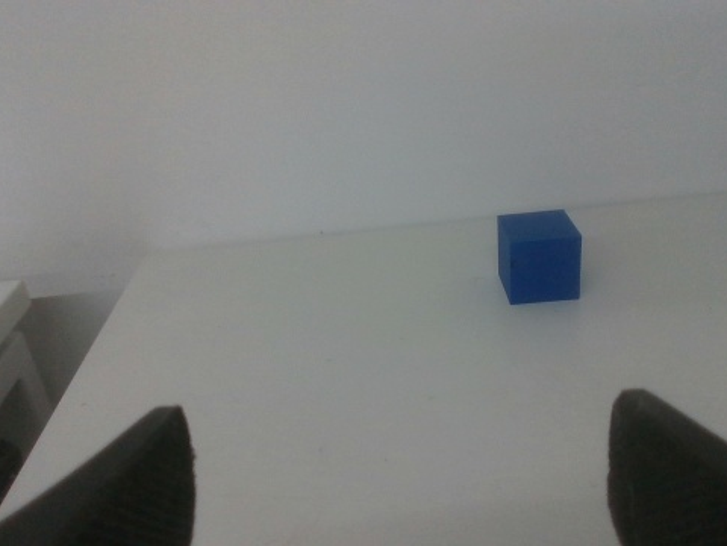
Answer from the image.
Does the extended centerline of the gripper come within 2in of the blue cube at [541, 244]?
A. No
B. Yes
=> A. No
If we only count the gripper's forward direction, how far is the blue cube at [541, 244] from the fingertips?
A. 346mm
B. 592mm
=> A. 346mm
